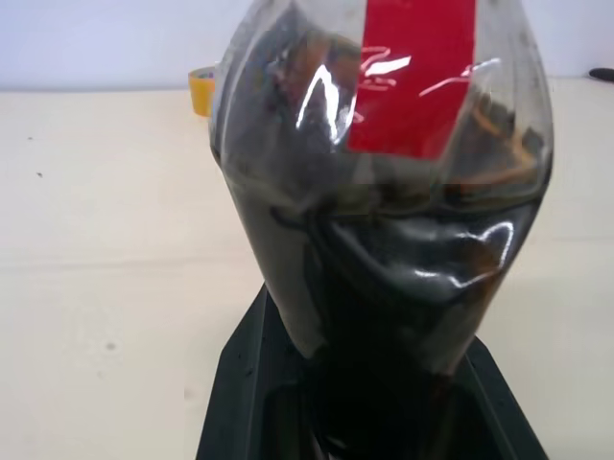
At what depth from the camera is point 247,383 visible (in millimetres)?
59

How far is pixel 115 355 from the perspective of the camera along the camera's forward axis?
0.473 feet

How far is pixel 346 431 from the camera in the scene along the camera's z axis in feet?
0.21

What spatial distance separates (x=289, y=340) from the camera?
65 mm

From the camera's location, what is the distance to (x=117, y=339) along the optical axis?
150 millimetres

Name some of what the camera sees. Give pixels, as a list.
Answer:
- drink [384,288]
- red label [413,78]

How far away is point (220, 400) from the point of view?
2.27 inches

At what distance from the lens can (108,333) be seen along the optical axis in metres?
0.15

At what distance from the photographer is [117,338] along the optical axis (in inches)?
5.93
